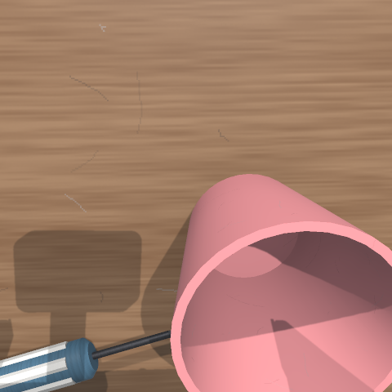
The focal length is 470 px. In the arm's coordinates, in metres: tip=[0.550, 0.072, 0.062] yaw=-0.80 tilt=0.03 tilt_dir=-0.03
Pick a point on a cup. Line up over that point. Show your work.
Cup: at (287, 297)
Spot straight below the gripper: (162, 204)
Offset right in the picture ≈ 0.052 m
Offset up in the picture ≈ -0.035 m
Picture right, in the arm's axes = (cos(yaw), sin(yaw)) = (cos(-0.80), sin(-0.80)) = (0.697, -0.717)
Picture up, in the arm's axes = (-sin(yaw), cos(yaw)) = (0.717, 0.697)
Move = offset right × picture right + offset up × picture up = 0.052 × (0.697, -0.717) + (-0.035) × (0.717, 0.697) = (0.011, -0.062) m
New position = tip + move = (0.550, 0.072) + (0.011, -0.062) = (0.561, 0.010) m
Length of the move = √(0.011² + (-0.062)²) = 0.063 m
Lined up before moving (within 0.02 m)? 0.063 ≥ 0.02, so no
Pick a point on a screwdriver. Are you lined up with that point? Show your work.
Screwdriver: at (40, 368)
Spot straight below the gripper: (162, 204)
Offset right in the picture ≈ -0.059 m
Offset up in the picture ≈ -0.072 m
Picture right, in the arm's axes = (cos(yaw), sin(yaw)) = (cos(-0.80), sin(-0.80)) = (0.697, -0.717)
Picture up, in the arm's axes = (-sin(yaw), cos(yaw)) = (0.717, 0.697)
Move = offset right × picture right + offset up × picture up = -0.059 × (0.697, -0.717) + (-0.072) × (0.717, 0.697) = (-0.093, -0.008) m
New position = tip + move = (0.550, 0.072) + (-0.093, -0.008) = (0.457, 0.064) m
Length of the move = √((-0.093)² + (-0.008)²) = 0.093 m
Lined up (within 0.02 m)? 0.093 ≥ 0.02, so no
